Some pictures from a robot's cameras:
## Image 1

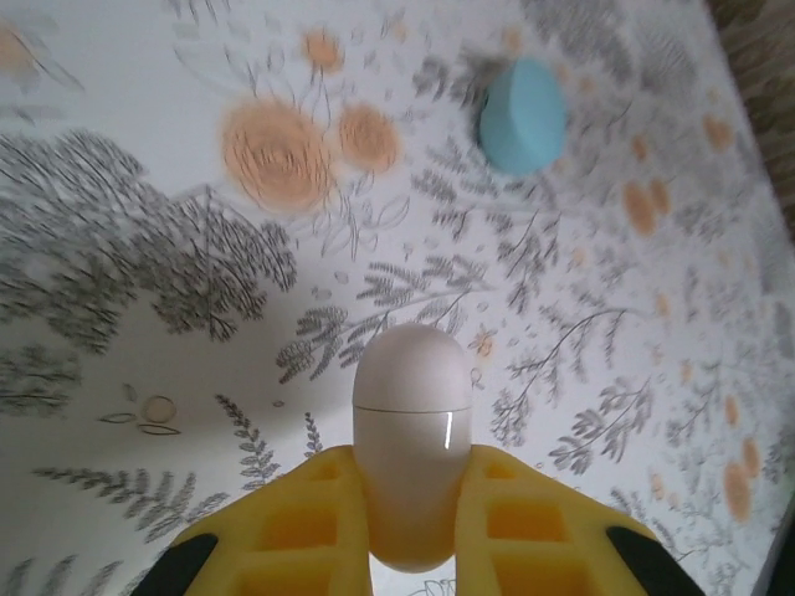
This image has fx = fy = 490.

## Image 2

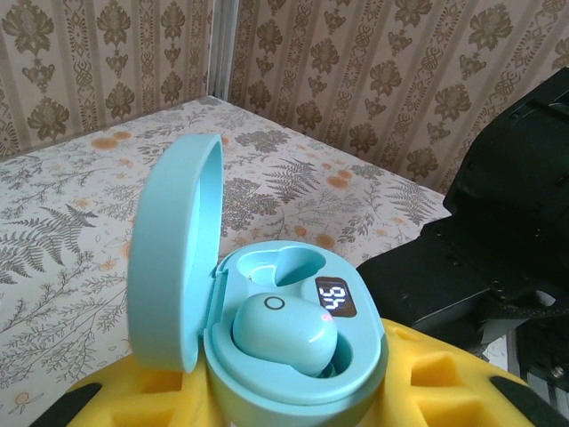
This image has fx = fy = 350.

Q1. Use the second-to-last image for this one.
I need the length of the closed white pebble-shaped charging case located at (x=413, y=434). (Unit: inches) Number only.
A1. 1.6

